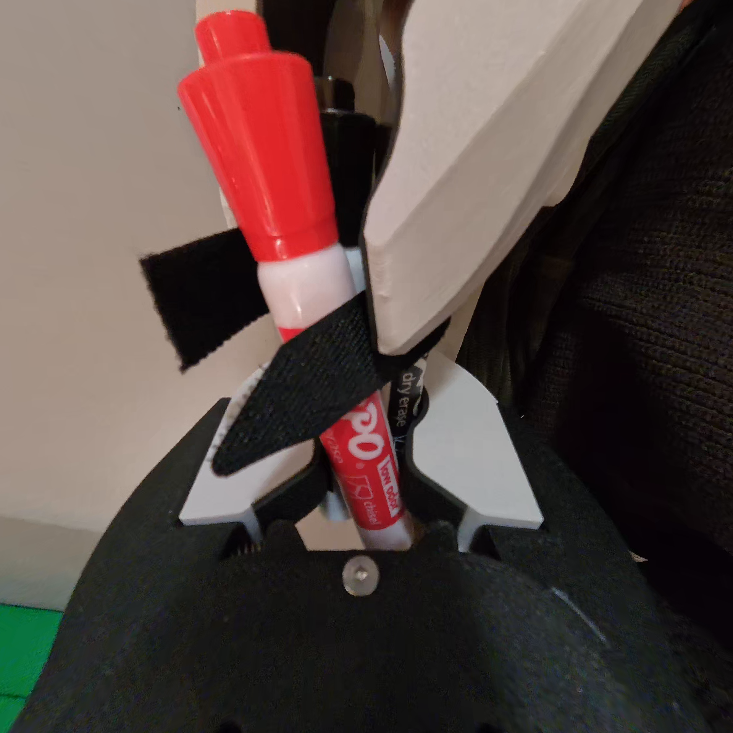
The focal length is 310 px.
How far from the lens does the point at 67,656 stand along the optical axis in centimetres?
4.5

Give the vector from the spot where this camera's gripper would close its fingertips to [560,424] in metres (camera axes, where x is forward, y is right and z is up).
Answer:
(0.077, 0.142, -0.051)

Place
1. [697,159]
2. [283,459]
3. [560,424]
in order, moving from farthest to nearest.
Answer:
[560,424], [697,159], [283,459]

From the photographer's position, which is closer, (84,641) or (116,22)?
(84,641)

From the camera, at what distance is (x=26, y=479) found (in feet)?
0.636

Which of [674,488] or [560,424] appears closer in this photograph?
[674,488]

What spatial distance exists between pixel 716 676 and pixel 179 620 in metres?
0.301

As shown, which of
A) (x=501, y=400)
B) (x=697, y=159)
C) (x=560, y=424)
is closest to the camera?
(x=697, y=159)

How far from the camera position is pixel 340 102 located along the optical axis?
59 mm

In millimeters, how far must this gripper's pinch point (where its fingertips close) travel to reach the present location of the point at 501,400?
171

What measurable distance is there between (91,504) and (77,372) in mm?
97

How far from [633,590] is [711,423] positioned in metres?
0.143

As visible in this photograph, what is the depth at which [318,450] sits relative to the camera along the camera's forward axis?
7.8 centimetres

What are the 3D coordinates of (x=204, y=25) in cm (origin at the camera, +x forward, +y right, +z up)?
(3.8, -2.0, 4.3)

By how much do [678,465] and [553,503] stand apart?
150 mm

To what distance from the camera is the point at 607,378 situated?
0.182 m

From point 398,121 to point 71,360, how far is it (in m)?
0.212

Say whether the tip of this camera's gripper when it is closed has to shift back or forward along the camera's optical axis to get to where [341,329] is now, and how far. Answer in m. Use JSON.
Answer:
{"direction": "back", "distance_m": 0.089}

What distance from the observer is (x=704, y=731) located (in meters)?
0.039

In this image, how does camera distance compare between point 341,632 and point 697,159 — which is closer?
point 341,632

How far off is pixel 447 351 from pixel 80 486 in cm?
25.0

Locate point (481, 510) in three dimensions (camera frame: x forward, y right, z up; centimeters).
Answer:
(6.4, 2.4, -3.0)

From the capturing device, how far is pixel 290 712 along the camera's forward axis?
0.038 m

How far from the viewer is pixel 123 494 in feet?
0.670

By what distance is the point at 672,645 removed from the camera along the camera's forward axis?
0.640 feet

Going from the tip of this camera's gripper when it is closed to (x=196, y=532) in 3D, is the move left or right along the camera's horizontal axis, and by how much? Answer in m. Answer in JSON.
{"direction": "left", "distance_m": 0.031}

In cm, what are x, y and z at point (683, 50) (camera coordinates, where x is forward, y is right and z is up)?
(17.6, 18.2, 18.1)
